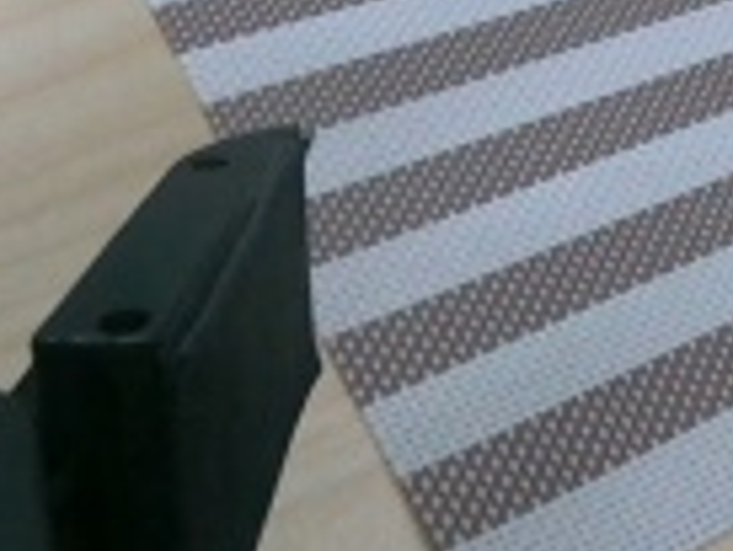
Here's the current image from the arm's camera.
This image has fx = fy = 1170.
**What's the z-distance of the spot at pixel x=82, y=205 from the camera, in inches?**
Roughly 7.0 in.

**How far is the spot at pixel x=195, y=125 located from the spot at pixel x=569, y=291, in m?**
Roughly 0.064 m.

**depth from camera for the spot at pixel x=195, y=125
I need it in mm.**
Roughly 188 mm.

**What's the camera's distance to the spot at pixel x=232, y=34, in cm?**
Roughly 19.7 cm.

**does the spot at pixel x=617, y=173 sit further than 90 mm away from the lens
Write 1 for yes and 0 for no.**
1

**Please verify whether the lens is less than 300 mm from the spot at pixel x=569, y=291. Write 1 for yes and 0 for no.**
1

